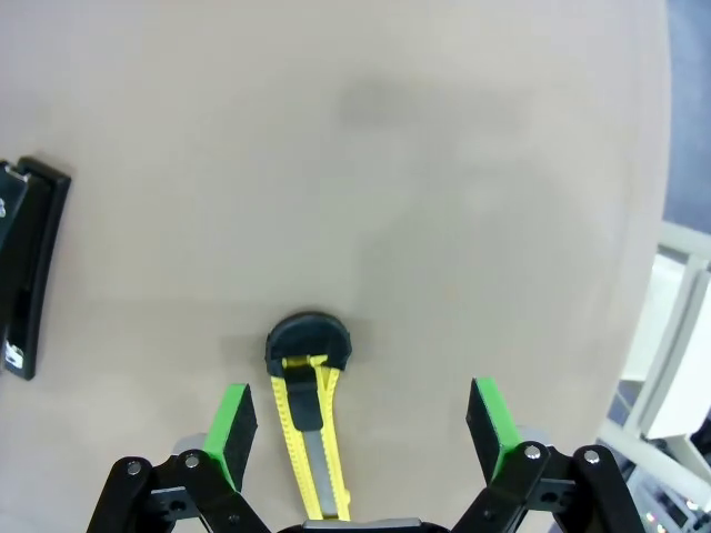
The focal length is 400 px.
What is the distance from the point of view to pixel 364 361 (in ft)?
0.606

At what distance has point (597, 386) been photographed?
20.8 centimetres

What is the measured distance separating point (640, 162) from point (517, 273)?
3.82 inches

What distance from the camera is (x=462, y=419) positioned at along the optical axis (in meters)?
0.201

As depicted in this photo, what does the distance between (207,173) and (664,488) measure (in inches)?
85.17

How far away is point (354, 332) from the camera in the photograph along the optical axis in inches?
7.09

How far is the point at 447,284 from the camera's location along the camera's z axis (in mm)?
178

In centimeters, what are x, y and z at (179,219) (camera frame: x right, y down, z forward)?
(-7.5, -2.4, 15.9)

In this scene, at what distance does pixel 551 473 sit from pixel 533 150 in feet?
0.448

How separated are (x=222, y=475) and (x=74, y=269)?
132 mm

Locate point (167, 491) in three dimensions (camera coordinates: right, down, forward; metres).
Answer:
(-0.048, 0.055, 0.084)

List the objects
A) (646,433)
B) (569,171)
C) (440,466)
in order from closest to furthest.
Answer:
(569,171) → (440,466) → (646,433)

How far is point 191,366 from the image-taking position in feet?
0.583

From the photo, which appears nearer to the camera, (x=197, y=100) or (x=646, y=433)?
(x=197, y=100)

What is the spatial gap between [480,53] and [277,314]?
0.146 m

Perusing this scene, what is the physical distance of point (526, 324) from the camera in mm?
189

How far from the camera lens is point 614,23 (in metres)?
0.149

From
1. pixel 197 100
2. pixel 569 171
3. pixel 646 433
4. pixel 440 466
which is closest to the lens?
pixel 197 100

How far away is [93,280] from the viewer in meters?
0.161

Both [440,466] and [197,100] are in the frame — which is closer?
[197,100]

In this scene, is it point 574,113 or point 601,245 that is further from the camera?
point 601,245

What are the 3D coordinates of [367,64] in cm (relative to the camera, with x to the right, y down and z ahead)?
(0.4, -8.5, 14.8)

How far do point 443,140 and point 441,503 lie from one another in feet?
0.682
